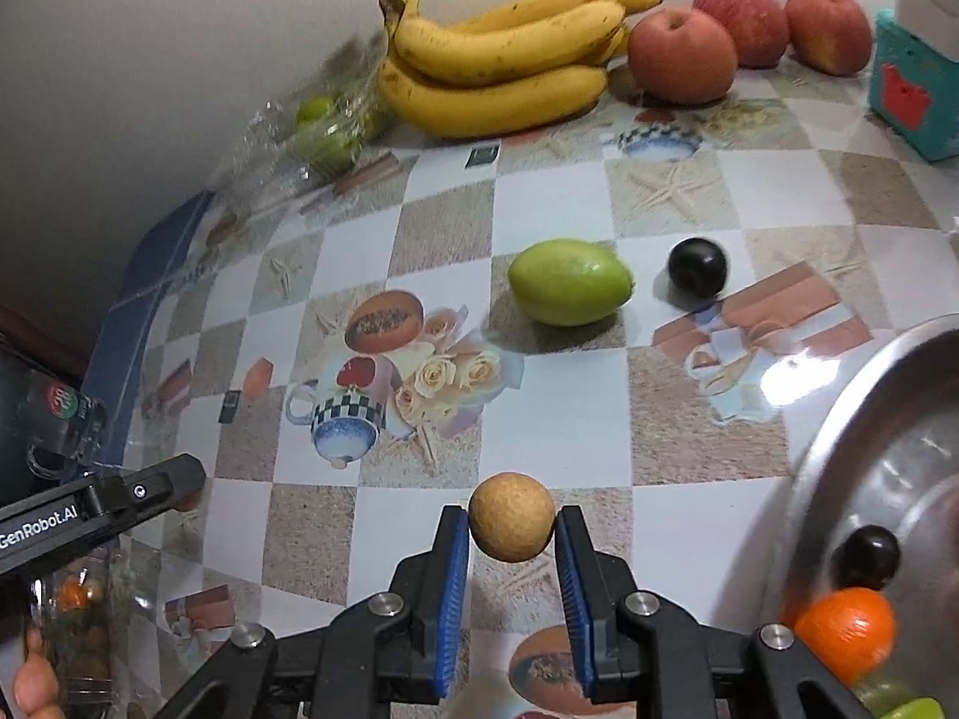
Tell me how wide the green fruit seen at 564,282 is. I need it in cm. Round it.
5cm
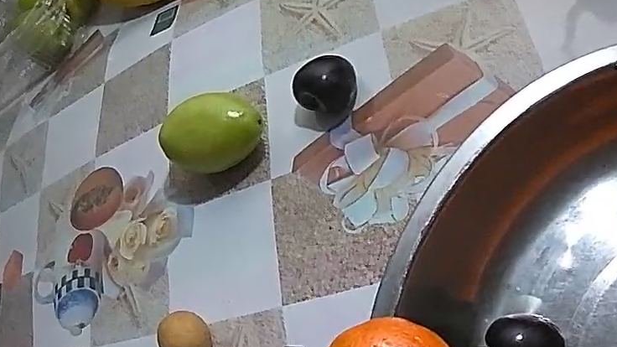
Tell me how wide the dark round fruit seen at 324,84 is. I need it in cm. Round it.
3cm
